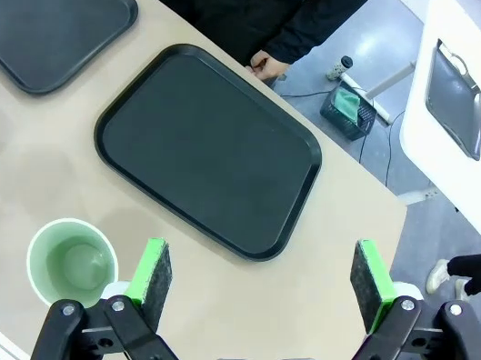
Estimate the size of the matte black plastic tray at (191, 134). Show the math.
Real size ≈ 34.6 cm
Edges: (127, 87), (299, 212)
Size in the image = √((299 − 127)² + (212 − 87)²) = 213 px
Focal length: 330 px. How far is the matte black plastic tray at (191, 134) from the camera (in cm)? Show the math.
Distance from the camera = focal length × real size ÷ size in the image = 330 × 34.6 ÷ 213 = 53.6 cm
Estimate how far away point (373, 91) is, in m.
1.941
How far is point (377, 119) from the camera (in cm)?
201.8
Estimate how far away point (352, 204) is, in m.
0.615
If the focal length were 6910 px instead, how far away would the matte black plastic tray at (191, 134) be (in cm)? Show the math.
Distance from the camera = focal length × real size ÷ size in the image = 6910 × 34.6 ÷ 213 = 1122.5 cm
